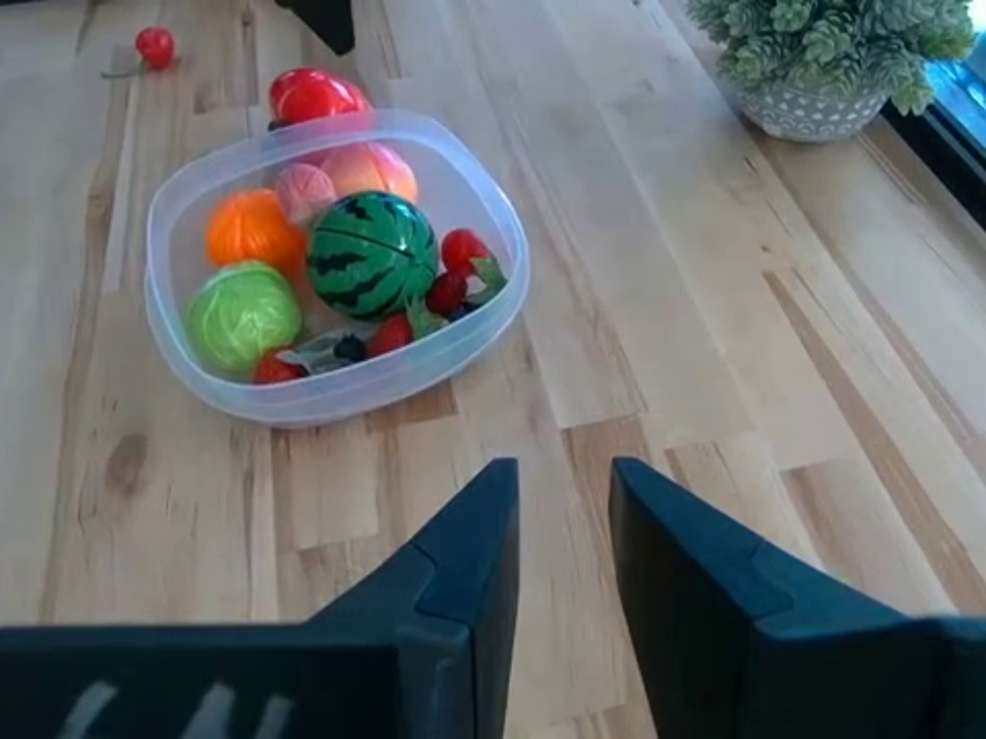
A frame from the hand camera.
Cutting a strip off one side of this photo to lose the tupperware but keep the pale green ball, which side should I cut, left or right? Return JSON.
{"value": "right"}
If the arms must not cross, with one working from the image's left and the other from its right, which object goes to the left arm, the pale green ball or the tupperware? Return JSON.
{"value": "the pale green ball"}
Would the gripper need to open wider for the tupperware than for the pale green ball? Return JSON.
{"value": "yes"}
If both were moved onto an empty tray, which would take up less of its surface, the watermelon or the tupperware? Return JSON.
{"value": "the watermelon"}
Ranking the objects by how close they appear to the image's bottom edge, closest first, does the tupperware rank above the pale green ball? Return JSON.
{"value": "no"}
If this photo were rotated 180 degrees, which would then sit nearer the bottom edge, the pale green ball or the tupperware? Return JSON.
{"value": "the tupperware"}
